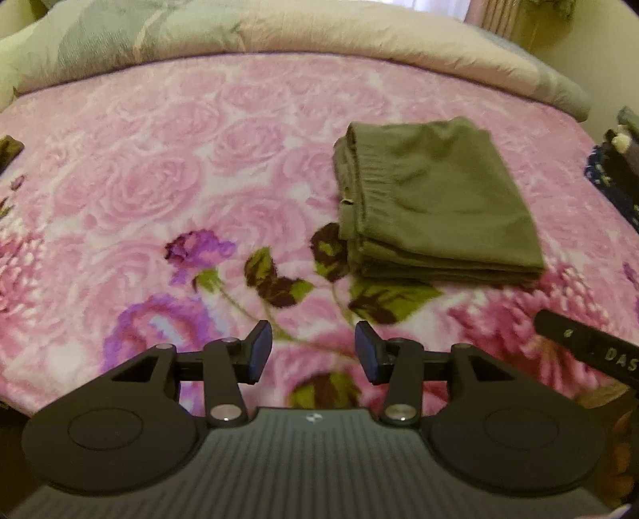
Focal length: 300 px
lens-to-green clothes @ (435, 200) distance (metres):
0.252
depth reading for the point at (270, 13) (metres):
0.528
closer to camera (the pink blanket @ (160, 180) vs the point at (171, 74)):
pink blanket @ (160, 180)
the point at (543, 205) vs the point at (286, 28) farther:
point at (286, 28)
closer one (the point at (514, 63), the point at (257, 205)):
point at (257, 205)
